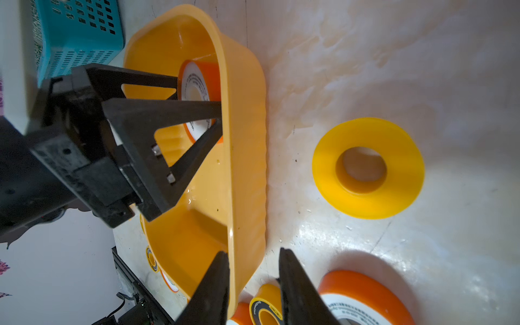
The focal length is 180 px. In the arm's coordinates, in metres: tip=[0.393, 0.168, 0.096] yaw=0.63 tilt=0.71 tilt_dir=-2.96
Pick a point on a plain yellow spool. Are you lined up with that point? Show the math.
Plain yellow spool: at (366, 169)
Going straight down, the gripper lands at: (314, 206)
Offset right in the picture ~ 0.036 m
Offset up in the picture ~ 0.037 m
Picture right, in the arm's axes = (cos(yaw), sin(yaw)) = (cos(0.63), sin(0.63)) = (0.808, 0.589)
Picture up, in the arm's axes = (-sin(yaw), cos(yaw)) = (-0.589, 0.808)
Move = offset right * picture right + offset up * picture up = 0.036 * (0.808, 0.589) + 0.037 * (-0.589, 0.808) = (0.007, 0.051) m
Goal = tip + move = (0.393, 0.168) + (0.007, 0.051) = (0.400, 0.219) m
Distance to move = sqrt(0.007**2 + 0.051**2) = 0.051 m
Lined up (within 0.02 m)? 0.051 >= 0.02, so no
